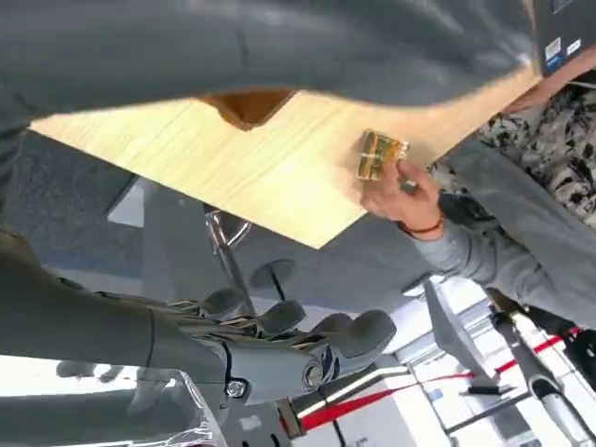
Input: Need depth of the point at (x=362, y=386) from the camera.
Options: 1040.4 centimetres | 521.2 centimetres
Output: 521.2 centimetres
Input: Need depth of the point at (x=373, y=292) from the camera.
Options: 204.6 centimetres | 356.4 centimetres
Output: 356.4 centimetres
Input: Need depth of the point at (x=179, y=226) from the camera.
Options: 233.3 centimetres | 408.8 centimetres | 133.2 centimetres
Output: 133.2 centimetres
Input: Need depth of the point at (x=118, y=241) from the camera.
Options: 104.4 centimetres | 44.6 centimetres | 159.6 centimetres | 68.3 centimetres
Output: 159.6 centimetres
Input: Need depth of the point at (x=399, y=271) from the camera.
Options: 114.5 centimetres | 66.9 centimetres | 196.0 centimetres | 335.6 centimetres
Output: 335.6 centimetres
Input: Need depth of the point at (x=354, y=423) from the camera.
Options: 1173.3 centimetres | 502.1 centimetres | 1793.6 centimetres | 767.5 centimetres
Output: 502.1 centimetres
